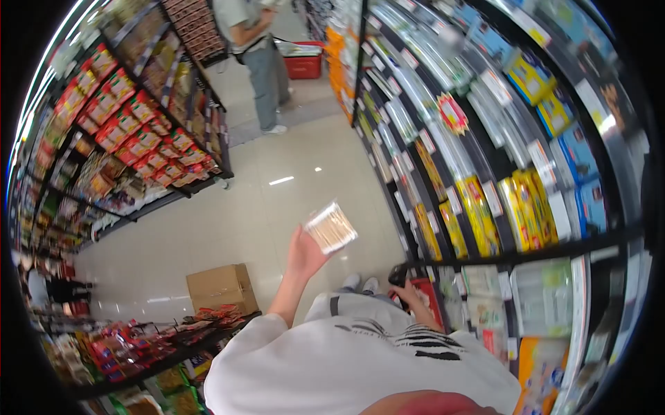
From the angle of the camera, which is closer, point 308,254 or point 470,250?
point 308,254

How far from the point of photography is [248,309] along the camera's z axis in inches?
46.66

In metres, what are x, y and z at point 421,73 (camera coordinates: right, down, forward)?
(0.311, -0.457, 0.613)

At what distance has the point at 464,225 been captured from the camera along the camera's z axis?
2.223ft

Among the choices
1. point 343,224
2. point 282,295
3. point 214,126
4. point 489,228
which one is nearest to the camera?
point 343,224

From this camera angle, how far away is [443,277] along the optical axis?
94.2cm

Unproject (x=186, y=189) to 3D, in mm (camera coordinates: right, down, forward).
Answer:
(-1239, -102, 1467)

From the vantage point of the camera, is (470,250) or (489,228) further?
(470,250)

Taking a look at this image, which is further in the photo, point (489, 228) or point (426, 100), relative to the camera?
point (426, 100)

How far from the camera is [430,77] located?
0.583 metres

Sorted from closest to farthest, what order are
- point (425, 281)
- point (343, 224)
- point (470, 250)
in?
point (343, 224)
point (470, 250)
point (425, 281)

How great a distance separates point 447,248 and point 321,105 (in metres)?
1.622

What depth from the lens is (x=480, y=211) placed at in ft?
1.999

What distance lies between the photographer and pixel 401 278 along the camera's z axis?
2.128 ft

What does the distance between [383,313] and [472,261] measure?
0.431m

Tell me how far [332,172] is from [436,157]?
1123 millimetres

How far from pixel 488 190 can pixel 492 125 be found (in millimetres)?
210

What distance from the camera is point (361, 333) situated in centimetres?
28.0

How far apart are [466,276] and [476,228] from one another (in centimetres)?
23.9

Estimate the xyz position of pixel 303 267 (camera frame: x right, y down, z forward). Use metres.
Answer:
(-0.066, 0.140, 0.430)

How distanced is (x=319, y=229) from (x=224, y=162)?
1571mm

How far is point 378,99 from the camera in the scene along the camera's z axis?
1071mm

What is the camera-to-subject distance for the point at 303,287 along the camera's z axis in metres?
0.430
